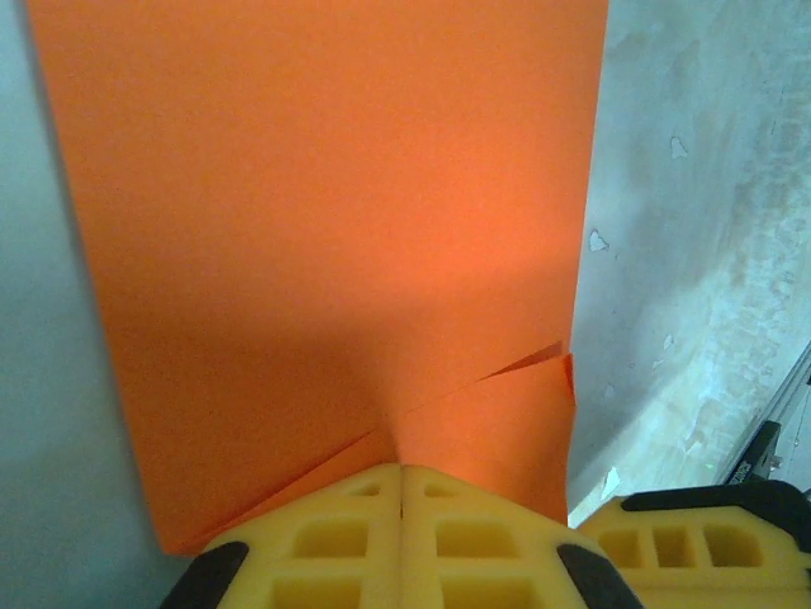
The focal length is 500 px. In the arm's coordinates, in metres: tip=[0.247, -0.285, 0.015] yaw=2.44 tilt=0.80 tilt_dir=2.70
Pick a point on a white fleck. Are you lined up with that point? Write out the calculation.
White fleck: pixel (598, 244)
Going straight down, the gripper lands at: (394, 486)
Gap right in the image ≈ 0.072 m
Gap up in the image ≈ 0.040 m
Image right, in the arm's axes = (cos(yaw), sin(yaw)) = (cos(2.44), sin(2.44)) = (-0.764, 0.645)
Image up, in the arm's axes = (-sin(yaw), cos(yaw)) = (-0.645, -0.764)
Move = gap right × image right + gap up × image up = 0.072 × (-0.764, 0.645) + 0.040 × (-0.645, -0.764) = (-0.081, 0.016) m
Target = tip + move = (0.247, -0.285) + (-0.081, 0.016) = (0.166, -0.269) m
Distance to move = √((-0.081)² + 0.016²) = 0.083 m
Lined up (within 0.02 m)? 0.083 ≥ 0.02, so no
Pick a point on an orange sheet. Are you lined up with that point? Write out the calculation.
Orange sheet: pixel (327, 193)
Going straight down, the gripper lands at: (394, 486)
Gap right in the image ≈ -0.014 m
Gap up in the image ≈ 0.055 m
Image right, in the arm's axes = (cos(yaw), sin(yaw)) = (cos(2.44), sin(2.44)) = (-0.764, 0.645)
Image up, in the arm's axes = (-sin(yaw), cos(yaw)) = (-0.645, -0.764)
Move = gap right × image right + gap up × image up = -0.014 × (-0.764, 0.645) + 0.055 × (-0.645, -0.764) = (-0.025, -0.051) m
Target = tip + move = (0.247, -0.285) + (-0.025, -0.051) = (0.222, -0.336) m
Distance to move = √((-0.025)² + (-0.051)²) = 0.057 m
Lined up (within 0.02 m)? 0.057 ≥ 0.02, so no
